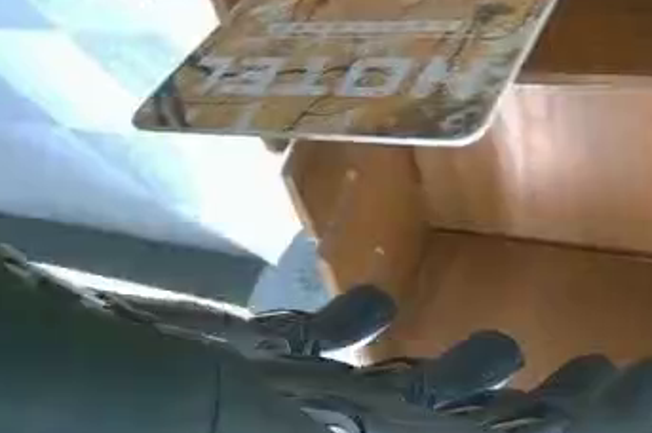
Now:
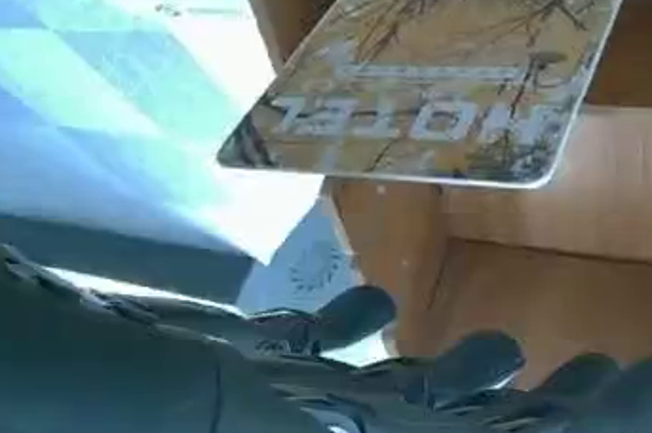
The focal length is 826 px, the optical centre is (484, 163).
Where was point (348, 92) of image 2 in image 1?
[279, 50]
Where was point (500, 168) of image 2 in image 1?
[430, 124]
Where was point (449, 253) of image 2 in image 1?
[428, 243]
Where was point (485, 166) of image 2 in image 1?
[413, 122]
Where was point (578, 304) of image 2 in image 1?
[561, 297]
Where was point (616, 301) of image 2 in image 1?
[600, 293]
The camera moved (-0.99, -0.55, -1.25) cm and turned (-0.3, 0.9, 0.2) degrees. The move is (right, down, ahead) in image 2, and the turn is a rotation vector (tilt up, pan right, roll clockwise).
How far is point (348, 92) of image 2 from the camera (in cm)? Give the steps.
Match in image 1: (279, 50)
Lens distortion: small
Corrected for the turn = (279, 50) rotated by (0.3, -0.9, -0.2) degrees = (265, 46)
Disparity in x = 265 − 348 = -83 px
Pixels from centre = 265 − 484 = -219 px
Depth = (focal length × move right − pixels from centre × move ahead) ÷ disparity = (826 × (-0.99) − (-219) × (-1.25)) ÷ (-83) = (-817.74 − 273.75) ÷ (-83) = -1091.49 ÷ (-83) = 13.2 cm
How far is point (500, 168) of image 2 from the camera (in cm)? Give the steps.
Match in image 1: (430, 124)
Lens distortion: small
Corrected for the turn = (430, 124) rotated by (0.3, -0.9, -0.2) degrees = (417, 120)
Disparity in x = 417 − 500 = -83 px
Pixels from centre = 417 − 484 = -67 px
Depth = (focal length × move right − pixels from centre × move ahead) ÷ disparity = (826 × (-0.99) − (-67) × (-1.25)) ÷ (-83) = (-817.74 − 83.75) ÷ (-83) = -901.49 ÷ (-83) = 10.9 cm
